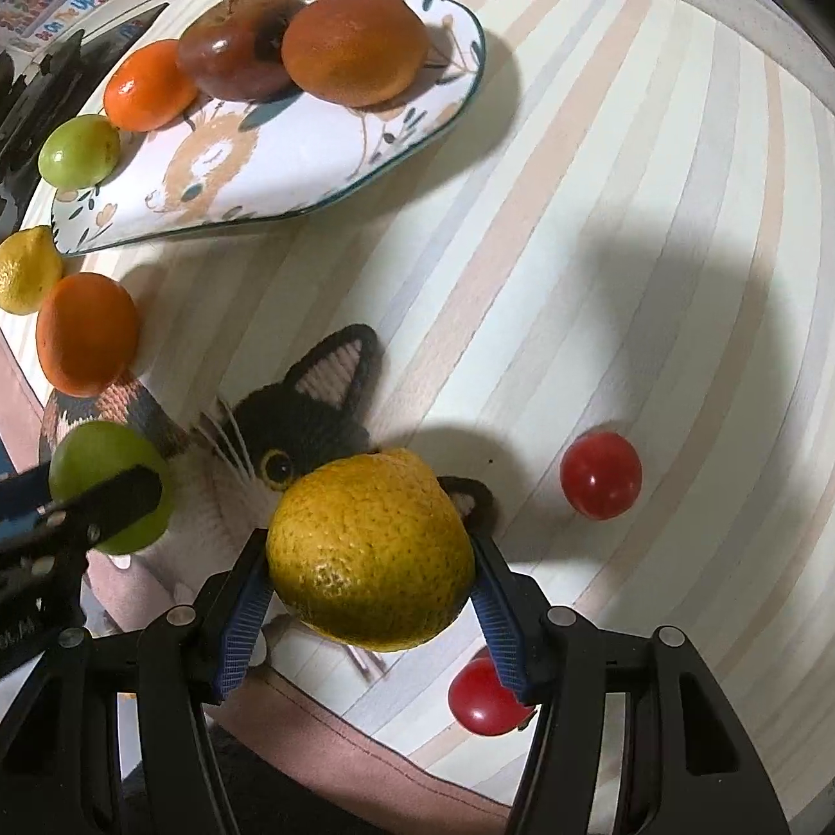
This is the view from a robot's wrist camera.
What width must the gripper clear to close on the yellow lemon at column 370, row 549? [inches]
Roughly 1.9 in.
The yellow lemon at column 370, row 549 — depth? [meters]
That's 0.085 m.
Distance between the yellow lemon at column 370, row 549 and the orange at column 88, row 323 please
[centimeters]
I'd say 15.9 cm.
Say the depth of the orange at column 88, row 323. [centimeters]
The depth is 14.2 cm.
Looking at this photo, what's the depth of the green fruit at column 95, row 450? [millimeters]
About 126 mm from the camera.
